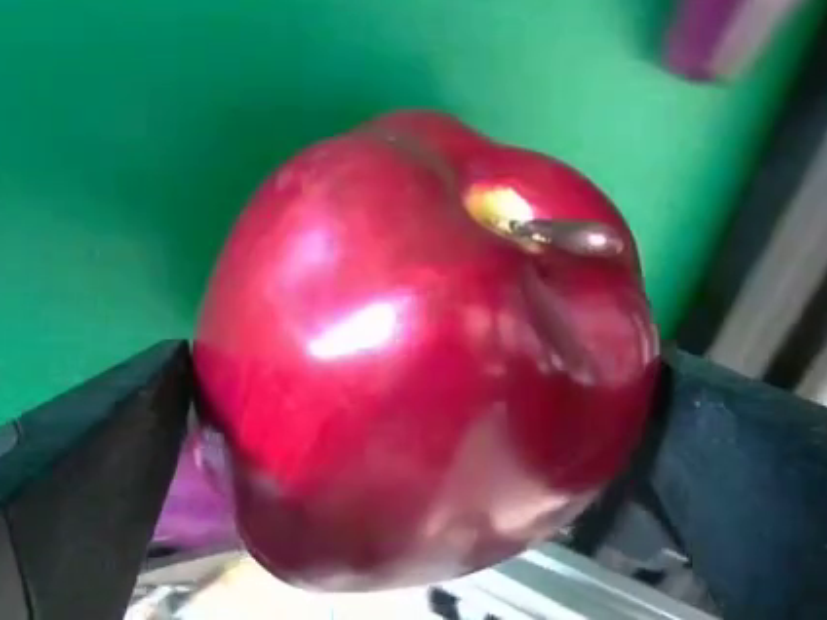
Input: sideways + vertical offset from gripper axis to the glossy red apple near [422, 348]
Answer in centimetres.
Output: 0.4 centimeters to the left, 2.0 centimeters up.
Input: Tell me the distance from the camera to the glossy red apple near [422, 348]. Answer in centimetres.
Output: 7.6 centimeters.
